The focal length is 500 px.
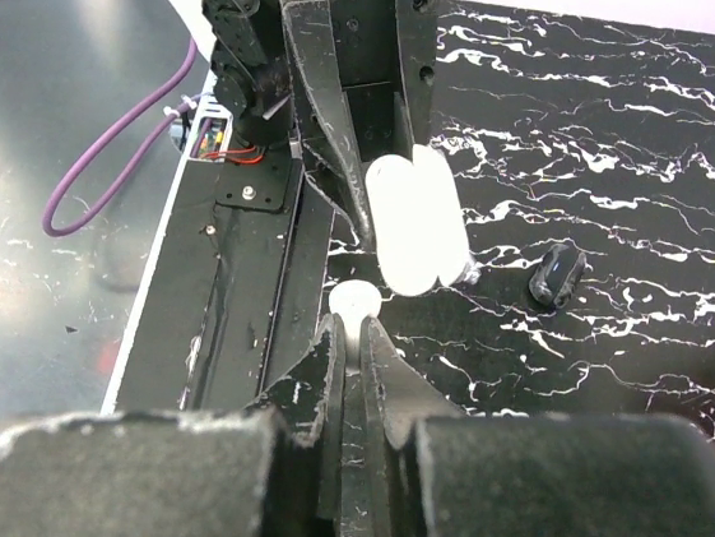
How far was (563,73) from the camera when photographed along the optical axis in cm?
61.3

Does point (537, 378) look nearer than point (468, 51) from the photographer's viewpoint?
Yes

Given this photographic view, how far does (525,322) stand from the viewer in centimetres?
48.1

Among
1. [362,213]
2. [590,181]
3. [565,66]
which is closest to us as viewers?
[362,213]

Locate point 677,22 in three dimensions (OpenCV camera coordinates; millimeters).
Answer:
(433, -333, 661)

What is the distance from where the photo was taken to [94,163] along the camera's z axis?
1.726 feet

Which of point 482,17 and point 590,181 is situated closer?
point 590,181

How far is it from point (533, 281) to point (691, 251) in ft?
0.620

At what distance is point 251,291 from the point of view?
0.478m

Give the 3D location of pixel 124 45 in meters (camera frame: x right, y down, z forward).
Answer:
(-0.282, -0.269, 0.594)

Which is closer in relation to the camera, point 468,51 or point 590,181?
point 590,181

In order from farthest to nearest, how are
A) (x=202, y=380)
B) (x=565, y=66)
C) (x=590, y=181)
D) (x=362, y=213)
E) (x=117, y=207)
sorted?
1. (x=565, y=66)
2. (x=590, y=181)
3. (x=117, y=207)
4. (x=202, y=380)
5. (x=362, y=213)

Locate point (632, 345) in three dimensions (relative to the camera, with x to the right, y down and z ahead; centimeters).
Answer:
(26.5, 7.4, 47.8)

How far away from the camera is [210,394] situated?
439mm

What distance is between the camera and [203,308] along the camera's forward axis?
0.468 metres

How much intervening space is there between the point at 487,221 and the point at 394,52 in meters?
0.305

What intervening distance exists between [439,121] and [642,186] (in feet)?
0.784

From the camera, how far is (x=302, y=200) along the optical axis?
0.526 metres

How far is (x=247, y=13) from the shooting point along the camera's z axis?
1.134 feet

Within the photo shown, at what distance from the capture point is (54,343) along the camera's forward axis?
0.449 meters

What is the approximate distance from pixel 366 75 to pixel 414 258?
4.19 inches

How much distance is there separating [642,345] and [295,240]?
355 millimetres

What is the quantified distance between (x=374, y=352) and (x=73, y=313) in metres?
0.441
